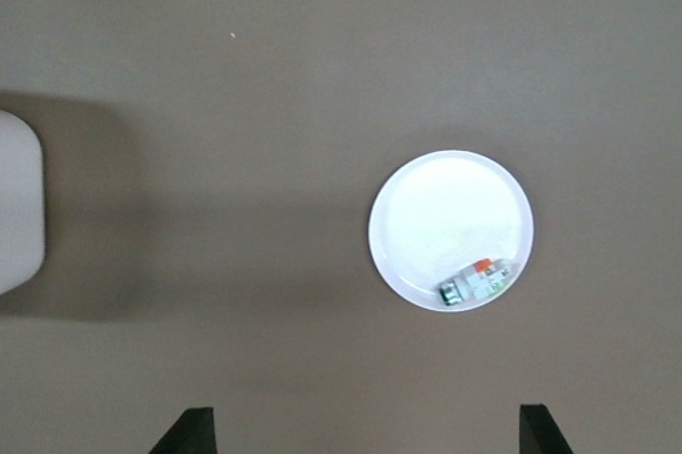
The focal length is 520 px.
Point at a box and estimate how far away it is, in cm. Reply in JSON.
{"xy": [2, 212], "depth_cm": 49.3}
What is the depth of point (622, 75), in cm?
57.1
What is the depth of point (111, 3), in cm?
55.2
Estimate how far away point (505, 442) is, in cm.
64.6
